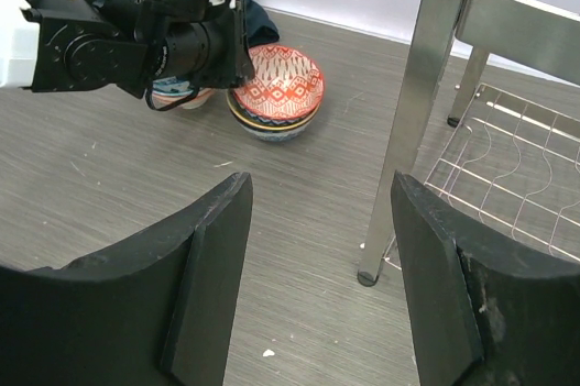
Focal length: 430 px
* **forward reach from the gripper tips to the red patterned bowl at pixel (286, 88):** 31.0 centimeters
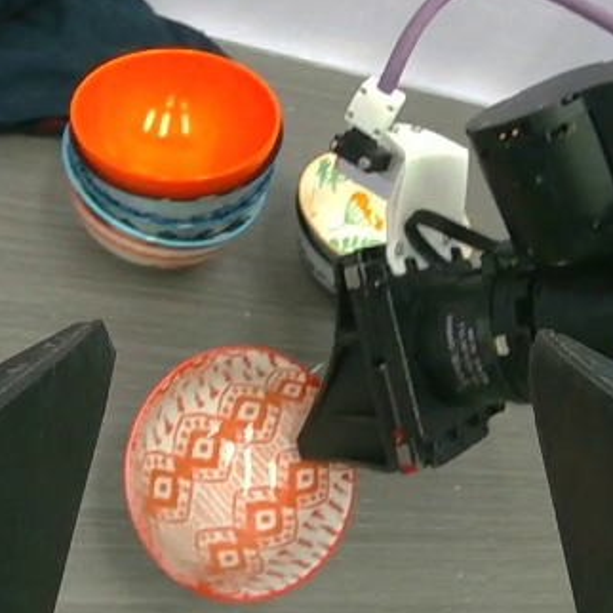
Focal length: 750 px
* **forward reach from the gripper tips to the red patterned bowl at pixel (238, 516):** 5.1 centimeters
